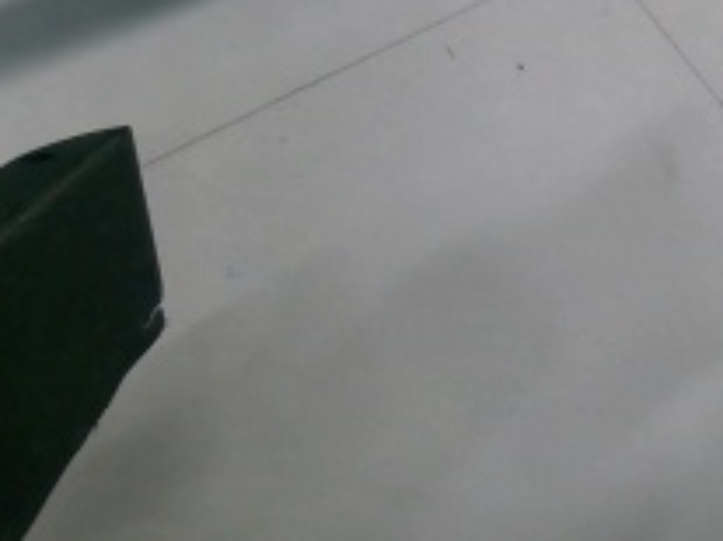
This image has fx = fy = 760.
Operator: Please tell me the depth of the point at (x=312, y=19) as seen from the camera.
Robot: 146 mm
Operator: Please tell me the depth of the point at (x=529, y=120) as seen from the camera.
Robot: 141 mm
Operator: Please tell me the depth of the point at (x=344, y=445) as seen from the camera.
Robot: 123 mm
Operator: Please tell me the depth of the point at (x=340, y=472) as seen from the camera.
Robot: 122 mm
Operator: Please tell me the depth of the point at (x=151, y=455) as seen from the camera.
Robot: 122 mm
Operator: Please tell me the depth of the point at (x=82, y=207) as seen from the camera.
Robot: 76 mm
